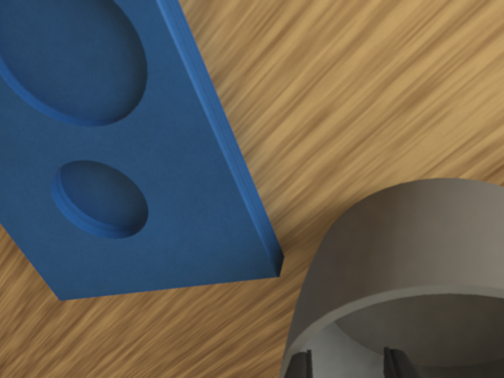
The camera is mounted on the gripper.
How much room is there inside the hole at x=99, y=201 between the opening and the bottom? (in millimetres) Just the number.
5
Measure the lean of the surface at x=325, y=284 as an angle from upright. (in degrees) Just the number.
2
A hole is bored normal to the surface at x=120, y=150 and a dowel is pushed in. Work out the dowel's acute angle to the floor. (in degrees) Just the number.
90
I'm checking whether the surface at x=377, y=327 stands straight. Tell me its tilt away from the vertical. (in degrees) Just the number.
90
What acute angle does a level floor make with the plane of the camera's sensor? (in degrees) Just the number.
39
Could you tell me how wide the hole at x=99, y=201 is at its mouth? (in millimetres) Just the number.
26
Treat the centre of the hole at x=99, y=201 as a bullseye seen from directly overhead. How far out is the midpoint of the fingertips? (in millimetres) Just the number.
69
